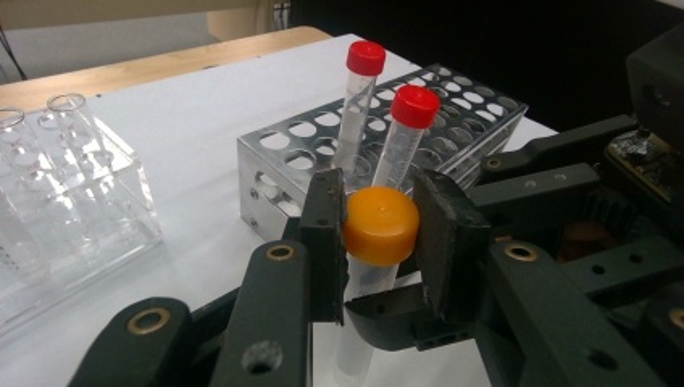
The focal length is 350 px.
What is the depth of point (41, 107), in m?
0.35
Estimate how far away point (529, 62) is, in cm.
91.3
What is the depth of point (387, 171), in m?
0.18
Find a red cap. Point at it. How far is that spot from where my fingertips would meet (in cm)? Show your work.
Where the fingertips would meet: at (371, 216), depth ≈ 11.4 cm
Red cap: at (363, 58), depth ≈ 18.8 cm
Ahead = object depth - fingertip depth = 18.8 - 11.4 = 7.4 cm
Right of the fingertips ≈ 0.2 cm
Down from the fingertips ≈ -8.0 cm
Distance = sqrt(ahead^2 + right^2 + down^2) = sqrt(7.4^2 + 0.2^2 + (-8.0)^2) = 10.9 cm
